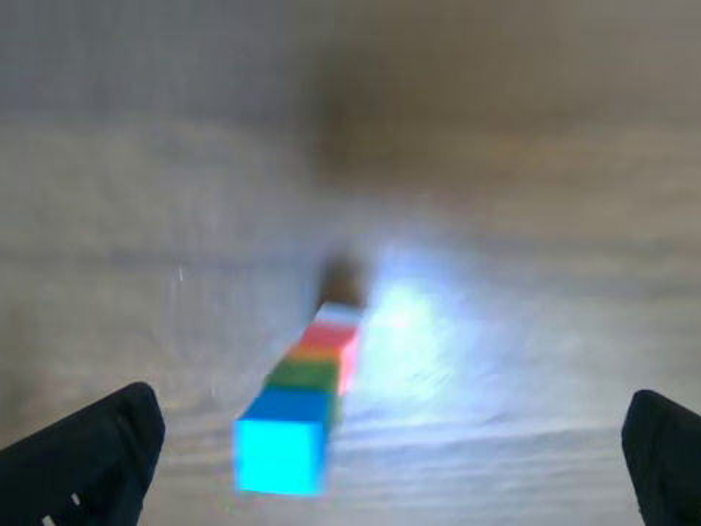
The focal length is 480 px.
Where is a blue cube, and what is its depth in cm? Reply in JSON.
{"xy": [284, 425], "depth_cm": 16.3}
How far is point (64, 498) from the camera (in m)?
0.073
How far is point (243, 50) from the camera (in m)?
0.273
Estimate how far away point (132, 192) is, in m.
0.286
